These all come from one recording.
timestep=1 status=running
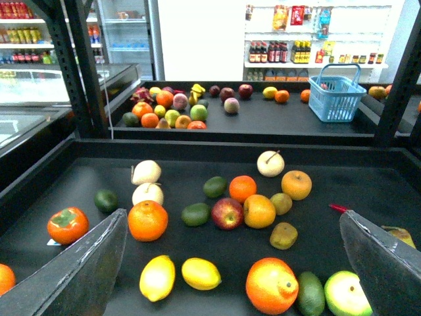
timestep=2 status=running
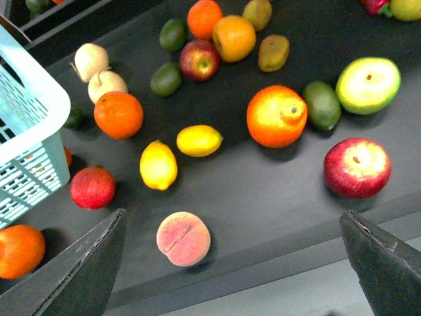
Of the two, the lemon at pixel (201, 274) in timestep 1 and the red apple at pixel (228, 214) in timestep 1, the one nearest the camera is the lemon.
